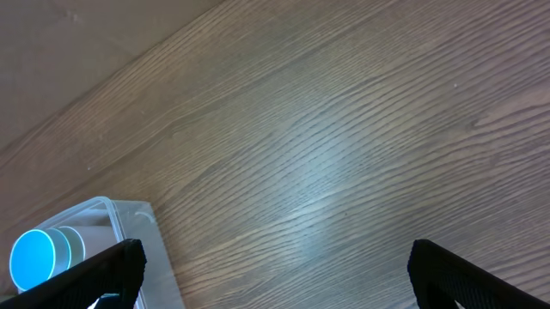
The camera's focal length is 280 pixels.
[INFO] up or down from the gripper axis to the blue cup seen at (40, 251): down
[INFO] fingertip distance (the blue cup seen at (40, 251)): 416 mm
